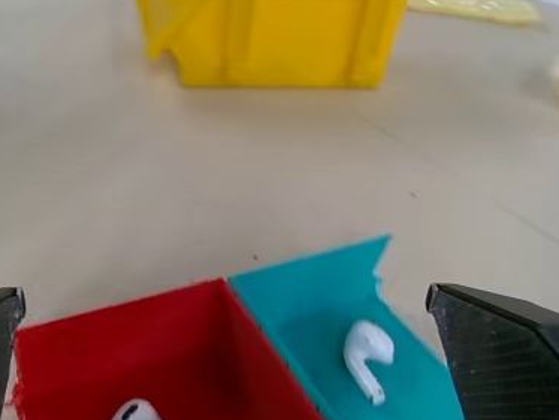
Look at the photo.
[INFO] pixel [505, 354] distance to camera: 83 millimeters.
[INFO] camera distance difference pixel [537, 3] vs pixel [377, 340]: 548 millimeters.
[INFO] pixel [169, 93] depth value: 428 millimeters.
[INFO] farther from camera (pixel [230, 374] vs pixel [207, 29]): Pixel [207, 29].
